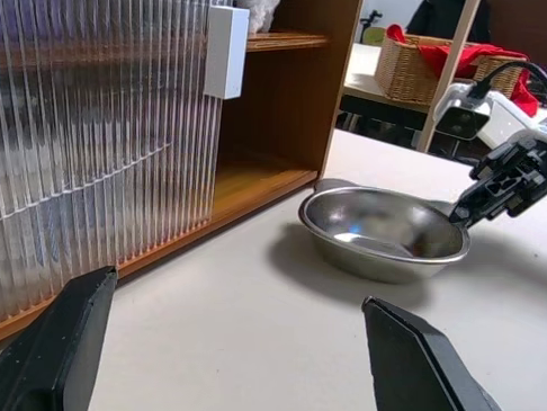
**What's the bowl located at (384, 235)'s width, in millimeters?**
Something like 134 millimeters.

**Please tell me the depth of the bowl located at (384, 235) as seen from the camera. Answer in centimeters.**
43.5 centimeters, roughly.

